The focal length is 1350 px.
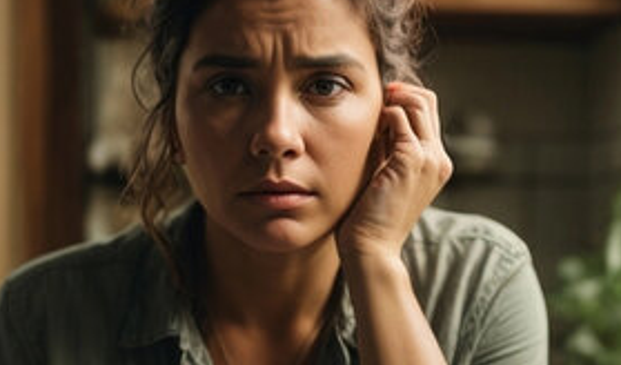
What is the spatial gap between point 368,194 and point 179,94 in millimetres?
219

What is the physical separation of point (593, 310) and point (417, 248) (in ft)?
2.90

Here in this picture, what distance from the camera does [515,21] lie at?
2827mm

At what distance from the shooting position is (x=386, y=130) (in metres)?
1.41

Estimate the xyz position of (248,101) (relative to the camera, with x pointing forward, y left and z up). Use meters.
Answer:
(1.33, 0.06, 0.08)

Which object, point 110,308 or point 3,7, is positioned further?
point 3,7

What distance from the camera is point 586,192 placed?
3025mm

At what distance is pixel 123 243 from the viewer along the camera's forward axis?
152cm

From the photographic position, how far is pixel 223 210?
1.32 metres

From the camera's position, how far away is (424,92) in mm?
1414

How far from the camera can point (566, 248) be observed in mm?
3016

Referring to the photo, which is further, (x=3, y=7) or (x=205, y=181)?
(x=3, y=7)

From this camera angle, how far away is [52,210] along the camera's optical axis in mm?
2887

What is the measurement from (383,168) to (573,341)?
1.02 meters

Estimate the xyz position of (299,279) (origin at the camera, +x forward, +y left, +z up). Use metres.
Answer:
(1.47, 0.01, -0.11)

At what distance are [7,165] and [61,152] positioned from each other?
123 millimetres

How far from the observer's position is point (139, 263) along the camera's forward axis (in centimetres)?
149

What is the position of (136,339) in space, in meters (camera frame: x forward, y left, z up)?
(1.42, 0.18, -0.17)

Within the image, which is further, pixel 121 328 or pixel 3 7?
pixel 3 7

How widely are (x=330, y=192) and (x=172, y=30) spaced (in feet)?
0.80

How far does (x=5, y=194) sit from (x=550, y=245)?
1201 mm
